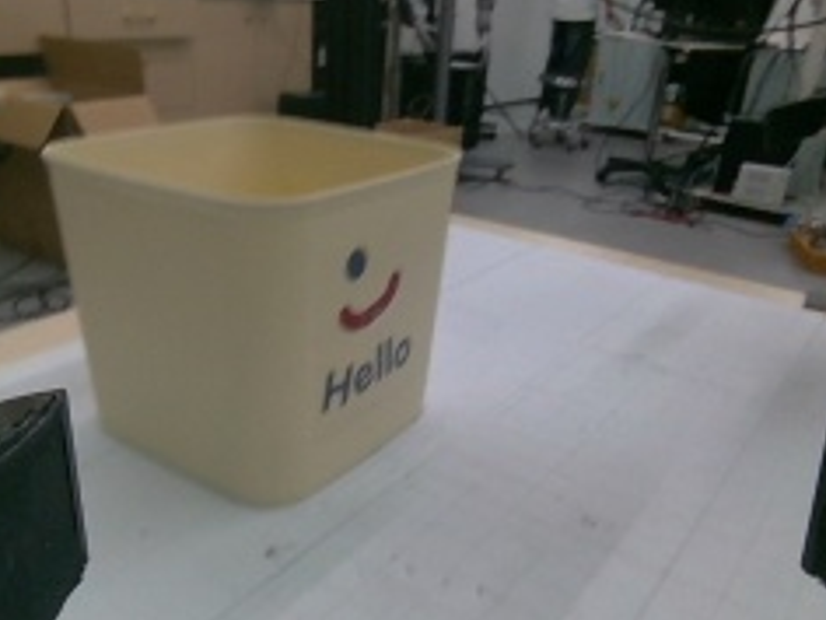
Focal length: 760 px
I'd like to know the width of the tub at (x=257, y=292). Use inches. roughly 7.0 inches
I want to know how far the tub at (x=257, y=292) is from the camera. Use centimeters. roughly 29.6 centimeters
